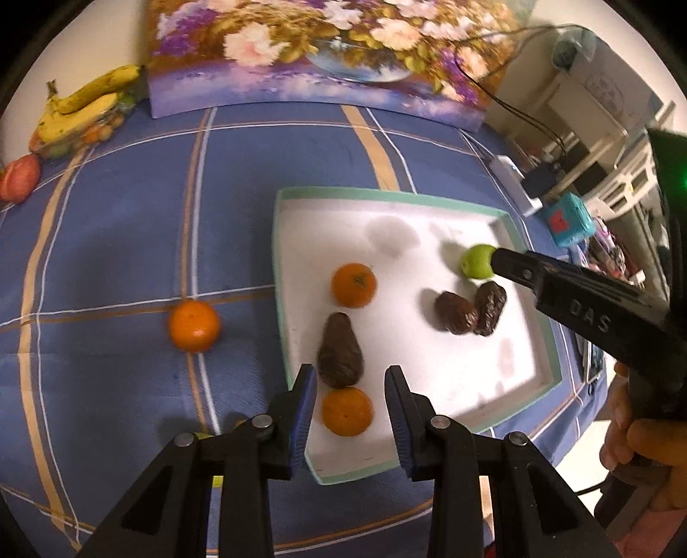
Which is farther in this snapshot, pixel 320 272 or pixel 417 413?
pixel 320 272

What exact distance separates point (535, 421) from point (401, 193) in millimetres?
294

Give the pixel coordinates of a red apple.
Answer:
(19,178)

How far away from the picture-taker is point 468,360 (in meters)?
0.226

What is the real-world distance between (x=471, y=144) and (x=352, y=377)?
0.467m

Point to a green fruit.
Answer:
(477, 261)

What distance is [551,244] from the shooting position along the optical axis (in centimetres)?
35.2

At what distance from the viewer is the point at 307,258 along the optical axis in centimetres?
21.6

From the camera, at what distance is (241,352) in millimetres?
179

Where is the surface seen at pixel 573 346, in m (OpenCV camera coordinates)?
(0.345, 0.069, 0.289)

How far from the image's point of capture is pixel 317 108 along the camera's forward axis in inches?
11.88

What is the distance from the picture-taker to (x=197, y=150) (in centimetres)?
22.4

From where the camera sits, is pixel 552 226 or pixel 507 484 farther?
pixel 552 226

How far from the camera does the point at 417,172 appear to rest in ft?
0.963

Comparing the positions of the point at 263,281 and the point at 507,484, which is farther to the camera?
the point at 263,281

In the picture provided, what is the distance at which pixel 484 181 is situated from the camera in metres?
0.345

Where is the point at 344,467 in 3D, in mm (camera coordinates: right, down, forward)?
(-2, 122, 168)

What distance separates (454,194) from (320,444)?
31.8 centimetres

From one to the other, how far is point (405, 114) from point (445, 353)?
15.37 inches
